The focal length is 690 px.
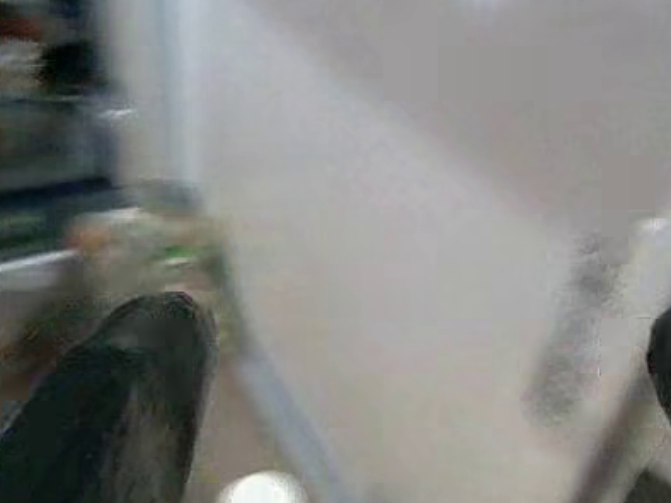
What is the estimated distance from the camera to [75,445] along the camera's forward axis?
64 millimetres

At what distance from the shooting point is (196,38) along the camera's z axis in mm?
538

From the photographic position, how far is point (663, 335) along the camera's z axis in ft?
0.311

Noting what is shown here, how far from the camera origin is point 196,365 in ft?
0.314

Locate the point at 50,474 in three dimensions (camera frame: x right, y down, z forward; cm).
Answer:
(-2.5, 1.9, 6.1)

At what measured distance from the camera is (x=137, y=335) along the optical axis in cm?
8.1

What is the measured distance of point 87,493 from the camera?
63 mm

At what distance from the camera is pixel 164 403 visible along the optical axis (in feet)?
0.265

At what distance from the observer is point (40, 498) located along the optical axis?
0.194 ft

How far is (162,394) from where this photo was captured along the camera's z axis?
0.263 feet
